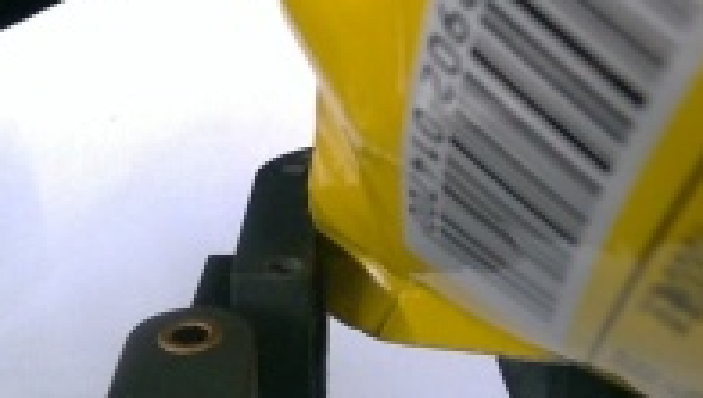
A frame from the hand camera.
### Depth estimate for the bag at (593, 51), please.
48 mm

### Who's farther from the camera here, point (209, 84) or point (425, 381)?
point (209, 84)

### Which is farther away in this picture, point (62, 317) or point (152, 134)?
point (152, 134)

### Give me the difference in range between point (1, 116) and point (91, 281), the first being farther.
74 mm

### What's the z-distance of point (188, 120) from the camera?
322 mm

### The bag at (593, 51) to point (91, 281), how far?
260 mm

